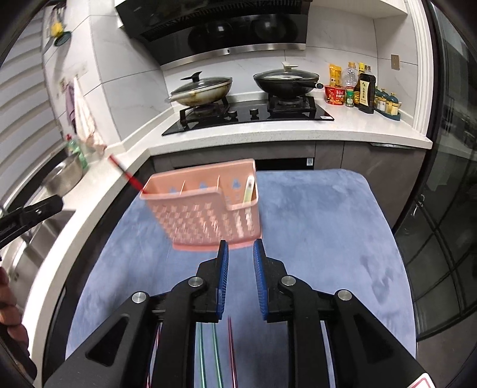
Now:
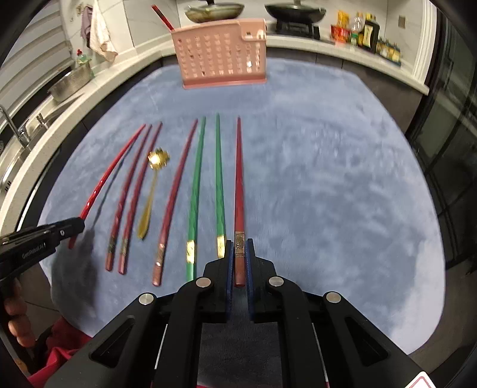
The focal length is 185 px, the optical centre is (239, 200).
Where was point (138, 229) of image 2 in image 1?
out of view
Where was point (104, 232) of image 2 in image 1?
out of view
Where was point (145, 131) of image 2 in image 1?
hidden
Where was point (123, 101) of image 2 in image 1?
[116, 241]
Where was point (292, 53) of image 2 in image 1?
[289, 145]
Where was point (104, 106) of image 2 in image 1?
[99, 234]
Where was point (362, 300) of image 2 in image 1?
out of view
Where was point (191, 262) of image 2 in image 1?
out of view
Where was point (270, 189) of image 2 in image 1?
out of view
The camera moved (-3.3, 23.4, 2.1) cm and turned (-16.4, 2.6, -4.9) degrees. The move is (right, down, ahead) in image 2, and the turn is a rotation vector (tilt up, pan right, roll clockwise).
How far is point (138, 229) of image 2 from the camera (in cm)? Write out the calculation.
Match in image 1: out of view, so can't triangulate
Depth ~ 17.7 cm
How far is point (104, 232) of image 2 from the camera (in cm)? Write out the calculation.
Match in image 1: out of view, so can't triangulate
Depth ~ 17.8 cm
